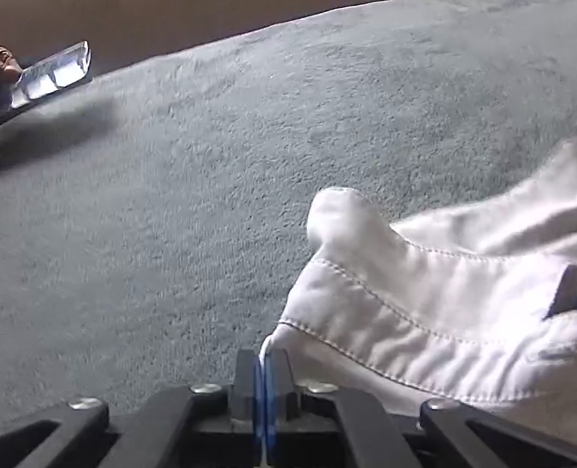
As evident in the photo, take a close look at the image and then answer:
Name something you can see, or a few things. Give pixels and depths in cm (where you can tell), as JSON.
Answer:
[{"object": "phone", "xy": [30, 88]}, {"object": "grey blanket", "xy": [142, 200], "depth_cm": 30.4}, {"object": "white shirt", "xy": [440, 297], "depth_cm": 17.7}]

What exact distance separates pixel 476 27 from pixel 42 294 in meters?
0.392

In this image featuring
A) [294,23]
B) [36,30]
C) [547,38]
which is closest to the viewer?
[547,38]

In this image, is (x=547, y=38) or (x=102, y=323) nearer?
(x=102, y=323)

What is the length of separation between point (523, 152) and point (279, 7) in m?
0.967

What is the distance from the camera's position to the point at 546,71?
350 mm

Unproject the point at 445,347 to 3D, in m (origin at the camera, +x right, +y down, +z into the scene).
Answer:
(0.048, 0.035, 0.163)

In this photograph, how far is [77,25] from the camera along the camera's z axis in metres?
1.064

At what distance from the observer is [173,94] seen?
16.24 inches

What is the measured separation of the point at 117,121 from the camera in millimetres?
395

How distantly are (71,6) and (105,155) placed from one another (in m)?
0.877

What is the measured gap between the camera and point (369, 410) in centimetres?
9.4

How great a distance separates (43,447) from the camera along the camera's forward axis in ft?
0.238

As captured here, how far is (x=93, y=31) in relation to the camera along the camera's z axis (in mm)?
1079

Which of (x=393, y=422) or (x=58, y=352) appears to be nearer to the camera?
(x=393, y=422)

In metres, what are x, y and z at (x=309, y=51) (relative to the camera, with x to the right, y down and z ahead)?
(0.018, -0.149, 0.436)

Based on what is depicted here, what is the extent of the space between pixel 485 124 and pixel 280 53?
20.2cm

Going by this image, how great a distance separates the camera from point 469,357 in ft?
0.518
